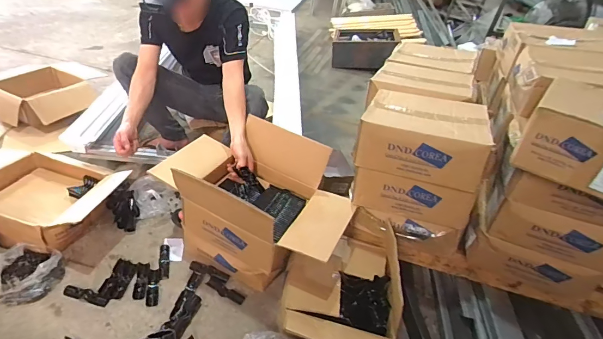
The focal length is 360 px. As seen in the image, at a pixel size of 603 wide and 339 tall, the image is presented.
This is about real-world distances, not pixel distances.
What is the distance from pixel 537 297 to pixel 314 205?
0.723 m

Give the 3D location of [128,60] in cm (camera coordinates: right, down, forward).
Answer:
(-65.5, -41.4, 133.8)

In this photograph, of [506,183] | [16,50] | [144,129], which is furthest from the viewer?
[16,50]

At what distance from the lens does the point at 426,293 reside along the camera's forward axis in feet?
3.808

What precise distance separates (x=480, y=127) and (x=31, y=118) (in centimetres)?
176.9

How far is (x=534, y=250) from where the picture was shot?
98.5cm

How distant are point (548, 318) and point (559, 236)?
334 mm

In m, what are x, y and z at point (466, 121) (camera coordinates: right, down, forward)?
(0.418, -0.122, 0.952)

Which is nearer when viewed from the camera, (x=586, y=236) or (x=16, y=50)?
(x=586, y=236)

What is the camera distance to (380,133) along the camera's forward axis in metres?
0.915

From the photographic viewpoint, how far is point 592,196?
82.5 centimetres

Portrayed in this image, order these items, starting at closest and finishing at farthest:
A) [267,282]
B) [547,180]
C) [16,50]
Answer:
1. [547,180]
2. [267,282]
3. [16,50]

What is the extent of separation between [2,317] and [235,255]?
0.626 meters

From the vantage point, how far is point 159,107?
1451 millimetres

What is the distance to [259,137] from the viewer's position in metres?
1.184

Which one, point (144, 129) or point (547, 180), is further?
point (144, 129)

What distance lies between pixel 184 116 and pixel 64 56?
122.3cm

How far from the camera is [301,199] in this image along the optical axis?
1121 mm

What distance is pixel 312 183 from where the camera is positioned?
44.43 inches

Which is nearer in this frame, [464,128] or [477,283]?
[464,128]

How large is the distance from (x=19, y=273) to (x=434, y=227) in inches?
47.18

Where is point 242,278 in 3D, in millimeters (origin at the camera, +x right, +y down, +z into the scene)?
(-179, 330, 1083)

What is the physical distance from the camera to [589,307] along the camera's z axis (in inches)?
43.68
